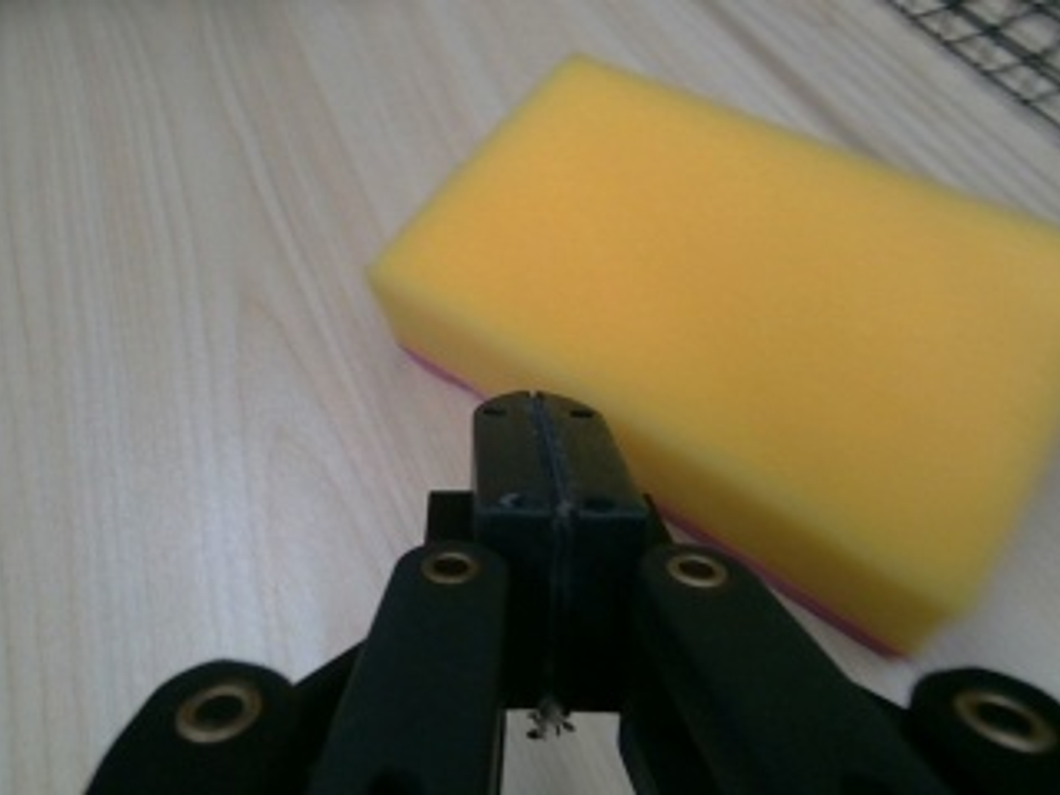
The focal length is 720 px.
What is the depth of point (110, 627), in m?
0.14
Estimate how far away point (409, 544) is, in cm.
13.9
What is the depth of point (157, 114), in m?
0.22
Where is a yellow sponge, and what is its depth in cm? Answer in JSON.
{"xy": [823, 329], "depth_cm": 11.4}
